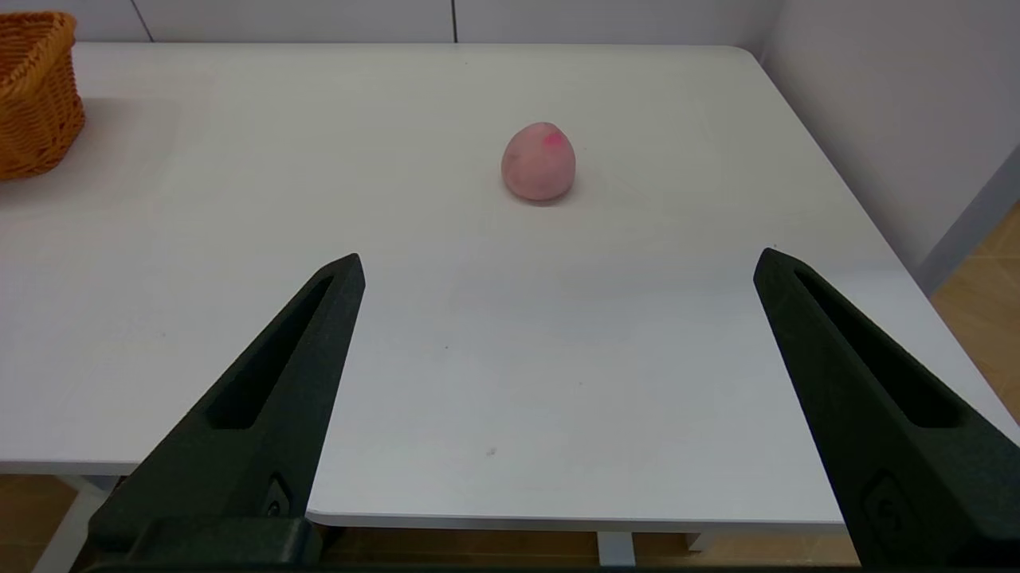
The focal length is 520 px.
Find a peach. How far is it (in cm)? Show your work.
Pixel: (539, 162)
Endpoints: (538, 122), (538, 204)
Apparent size = 204 - 122 = 82 px
Real size ~ 6.5 cm
Distance from the camera = focal length * real size / apparent size = 520 * 6.5 / 82 = 41.2 cm
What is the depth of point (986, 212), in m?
0.340
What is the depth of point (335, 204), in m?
0.417
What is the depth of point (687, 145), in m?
0.461
